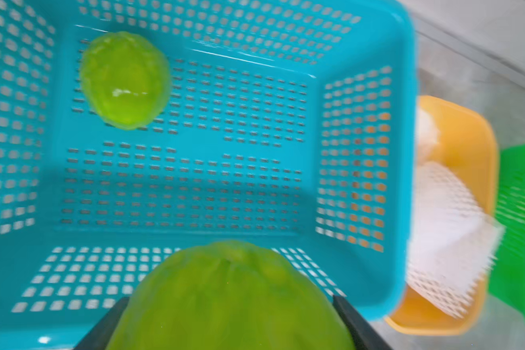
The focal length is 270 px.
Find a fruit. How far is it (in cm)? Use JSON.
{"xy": [125, 66], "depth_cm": 19.8}
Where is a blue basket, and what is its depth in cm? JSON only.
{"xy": [43, 204], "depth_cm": 23.4}
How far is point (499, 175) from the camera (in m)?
0.374
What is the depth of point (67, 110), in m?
0.242
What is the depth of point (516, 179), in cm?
34.9
